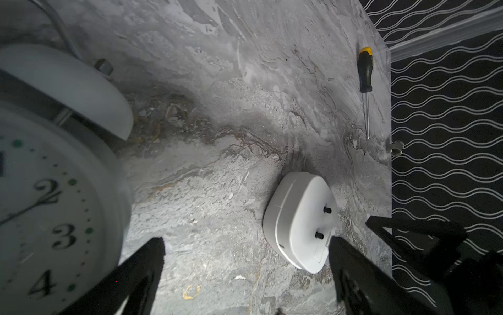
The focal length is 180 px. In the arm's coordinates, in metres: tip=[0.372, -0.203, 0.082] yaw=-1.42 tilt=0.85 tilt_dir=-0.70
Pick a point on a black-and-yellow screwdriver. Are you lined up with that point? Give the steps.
Black-and-yellow screwdriver: pixel (365, 61)
Where the gripper would land if it went straight down: (194, 217)
Error right in the picture: about 0.365 m
Error up in the picture: about 0.236 m
Picture right, in the arm's axes = (cos(yaw), sin(yaw)) = (cos(-1.42), sin(-1.42)) = (0.150, -0.989)
Picture up, in the arm's axes = (-sin(yaw), cos(yaw)) = (0.989, 0.150)
Move = error right * picture right + error up * picture up = 0.365 * (0.150, -0.989) + 0.236 * (0.989, 0.150) = (0.288, -0.326) m
Goal = tip + move = (0.372, -0.203) + (0.288, -0.326) = (0.660, -0.529) m
Length of the move = sqrt(0.288^2 + (-0.326)^2) = 0.435 m
Lined up (within 0.02 m)? 0.435 >= 0.02, so no
